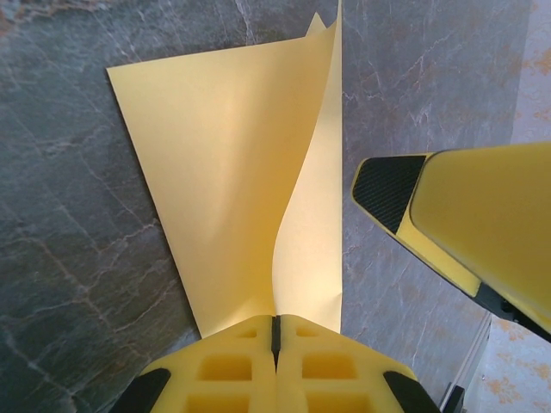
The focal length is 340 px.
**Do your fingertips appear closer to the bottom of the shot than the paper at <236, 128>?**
yes

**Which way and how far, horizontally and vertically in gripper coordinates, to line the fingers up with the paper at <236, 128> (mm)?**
11 mm left, 50 mm up

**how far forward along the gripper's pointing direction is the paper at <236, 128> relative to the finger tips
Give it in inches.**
1.0 in

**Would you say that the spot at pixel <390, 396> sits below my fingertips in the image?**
yes

